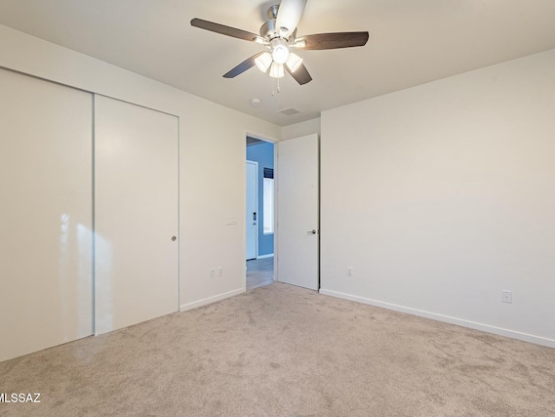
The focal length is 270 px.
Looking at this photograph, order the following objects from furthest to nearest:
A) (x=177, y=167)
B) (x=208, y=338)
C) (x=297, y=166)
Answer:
(x=297, y=166) → (x=177, y=167) → (x=208, y=338)

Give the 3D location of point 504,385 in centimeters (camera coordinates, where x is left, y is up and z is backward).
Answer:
(-161, -125, -198)

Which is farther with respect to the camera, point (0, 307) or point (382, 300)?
point (382, 300)

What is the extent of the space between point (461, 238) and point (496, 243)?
0.93ft

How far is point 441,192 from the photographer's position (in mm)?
3063

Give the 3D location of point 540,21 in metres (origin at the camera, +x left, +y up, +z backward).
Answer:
(-2.00, 1.42, -2.14)

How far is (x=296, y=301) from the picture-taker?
3.66 metres

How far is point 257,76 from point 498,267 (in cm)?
311

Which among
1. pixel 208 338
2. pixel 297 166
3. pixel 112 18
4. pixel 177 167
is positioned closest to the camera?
pixel 112 18

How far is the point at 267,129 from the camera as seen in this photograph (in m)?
4.47

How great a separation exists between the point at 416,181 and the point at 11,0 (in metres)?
3.91

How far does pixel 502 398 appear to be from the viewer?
184cm

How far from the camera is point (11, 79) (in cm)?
212

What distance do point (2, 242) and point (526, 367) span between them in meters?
4.27

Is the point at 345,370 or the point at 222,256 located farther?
the point at 222,256

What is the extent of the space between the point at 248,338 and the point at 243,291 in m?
1.44

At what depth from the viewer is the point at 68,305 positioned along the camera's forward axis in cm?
242

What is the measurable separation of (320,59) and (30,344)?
3.61 metres

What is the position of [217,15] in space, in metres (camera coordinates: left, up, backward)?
(0.45, 1.43, -1.98)

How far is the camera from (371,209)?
11.7 feet

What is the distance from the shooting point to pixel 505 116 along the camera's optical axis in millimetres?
2722

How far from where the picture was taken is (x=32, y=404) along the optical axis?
1662 mm

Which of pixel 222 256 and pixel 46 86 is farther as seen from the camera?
pixel 222 256
